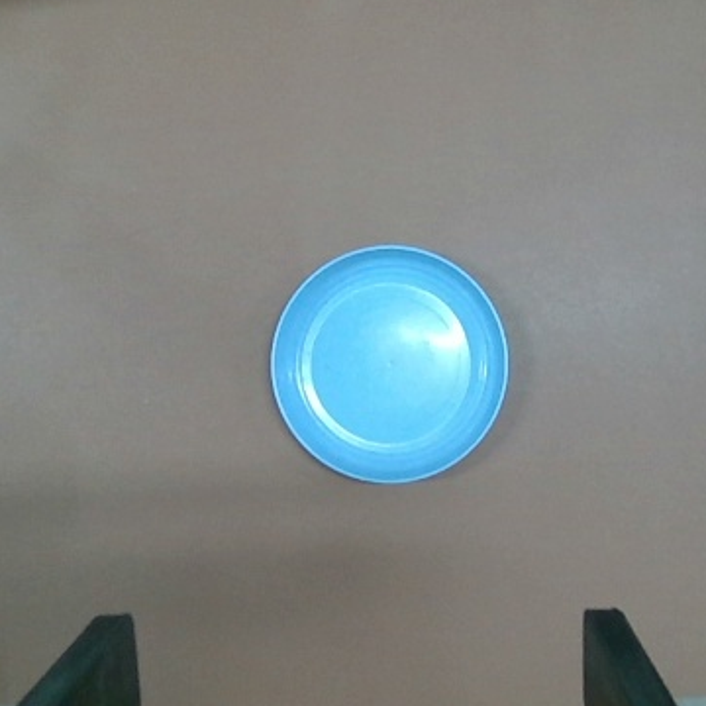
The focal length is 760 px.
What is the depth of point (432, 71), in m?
0.658
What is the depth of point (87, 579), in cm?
65.8
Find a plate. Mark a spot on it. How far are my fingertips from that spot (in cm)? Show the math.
Where the fingertips would meet: at (360, 624), depth ≈ 16.4 cm
Plate: at (391, 363), depth ≈ 64.4 cm
Forward = object depth - fingertip depth = 64.4 - 16.4 = 48.0 cm
Right of the fingertips ≈ -0.6 cm
Down from the fingertips ≈ -4.7 cm
Distance = √(forward² + right² + down²) = √(48.0² + (-0.6)² + (-4.7)²) = 48.2 cm
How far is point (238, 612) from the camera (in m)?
0.651
